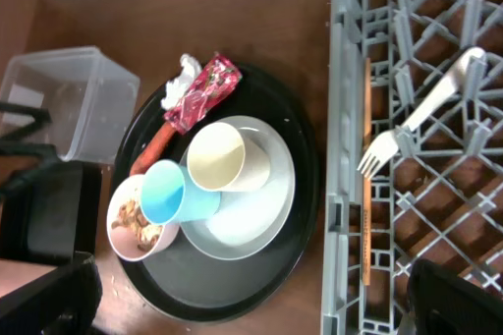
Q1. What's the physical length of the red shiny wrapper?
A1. 129 mm.

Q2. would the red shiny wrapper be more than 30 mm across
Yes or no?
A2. Yes.

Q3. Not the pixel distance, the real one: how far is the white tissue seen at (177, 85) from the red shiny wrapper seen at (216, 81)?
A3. 68 mm.

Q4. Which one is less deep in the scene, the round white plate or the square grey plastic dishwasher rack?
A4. The square grey plastic dishwasher rack.

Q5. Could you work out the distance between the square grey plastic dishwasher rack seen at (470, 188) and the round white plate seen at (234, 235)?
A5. 267 mm.

